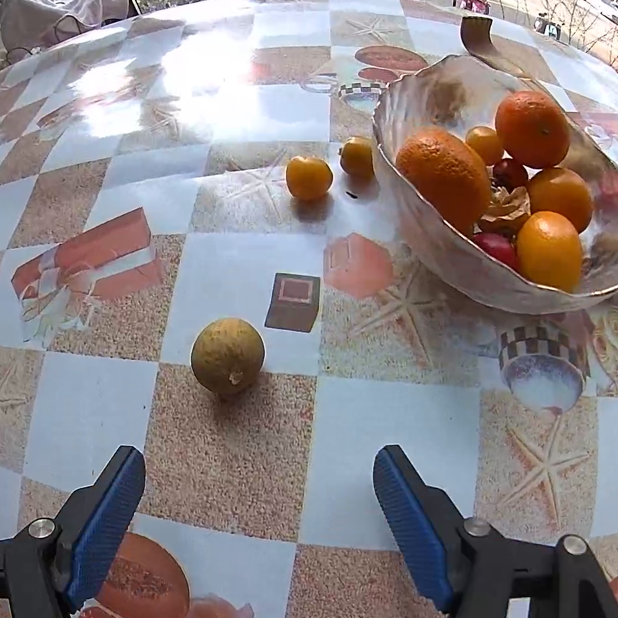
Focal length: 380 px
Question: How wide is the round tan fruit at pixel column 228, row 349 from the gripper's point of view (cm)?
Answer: Roughly 2.5 cm.

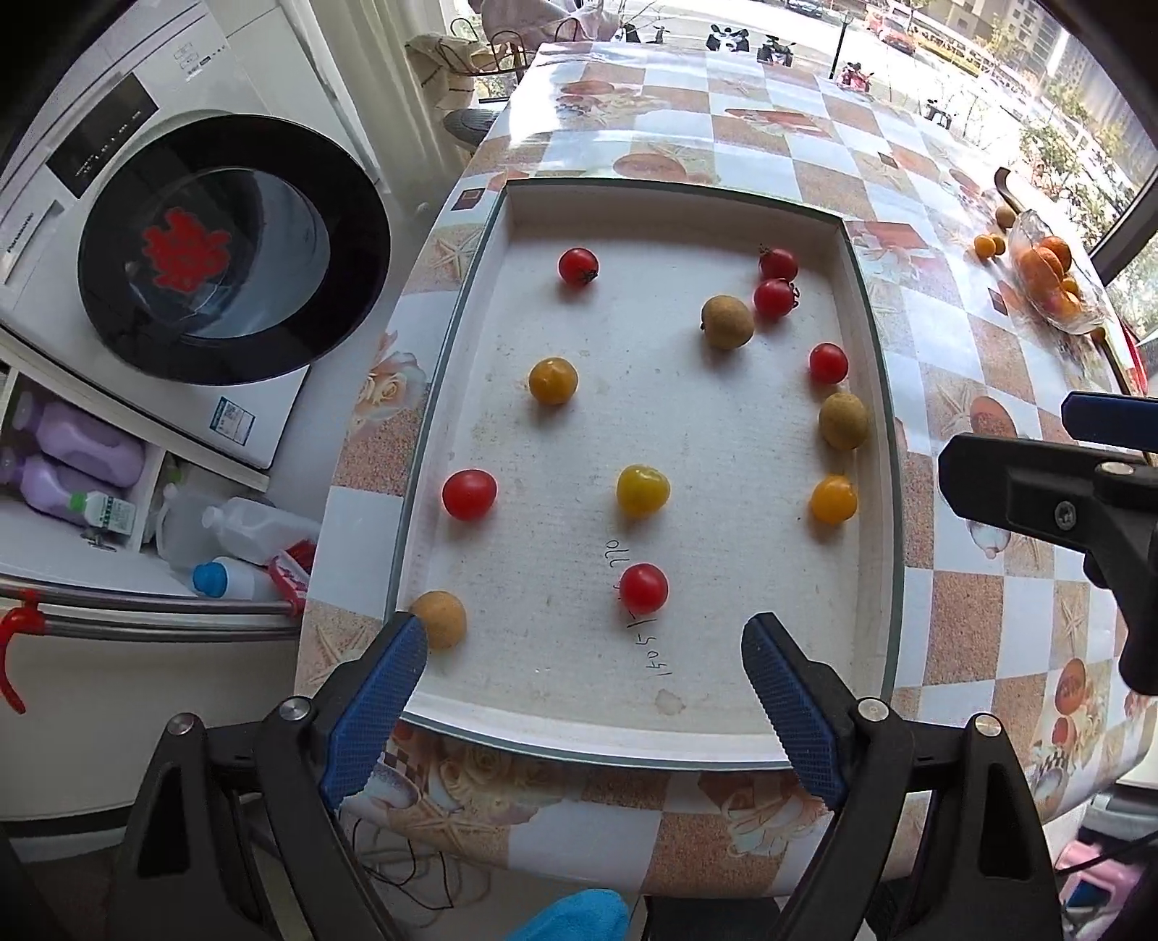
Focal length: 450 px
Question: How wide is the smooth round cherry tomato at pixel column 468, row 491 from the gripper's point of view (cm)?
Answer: Roughly 2.4 cm.

